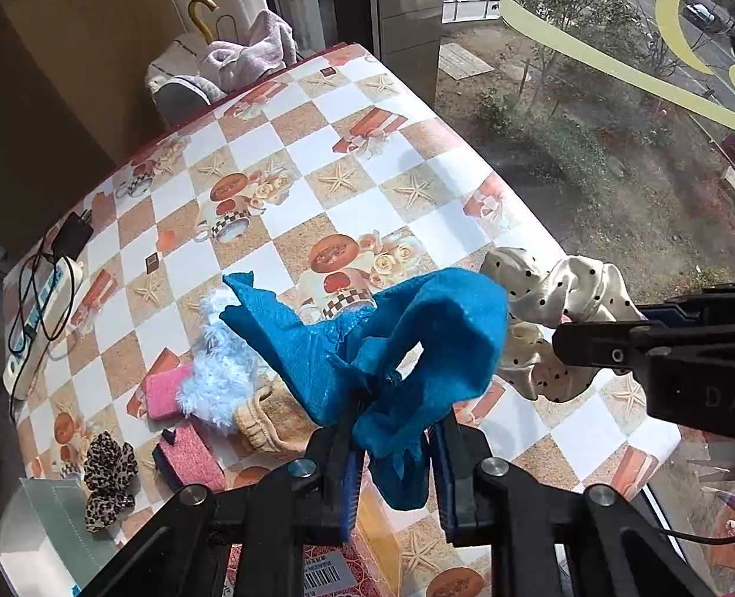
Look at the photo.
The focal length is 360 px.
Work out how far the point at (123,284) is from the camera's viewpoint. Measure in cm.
The depth is 38.2 cm.

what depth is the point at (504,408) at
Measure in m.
The camera is 0.299 m from the point at (504,408).

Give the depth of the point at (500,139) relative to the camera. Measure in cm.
130.9 cm or so.

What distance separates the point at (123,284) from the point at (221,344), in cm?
Around 20.5 cm.

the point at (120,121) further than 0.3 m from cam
yes

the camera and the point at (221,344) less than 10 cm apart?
no

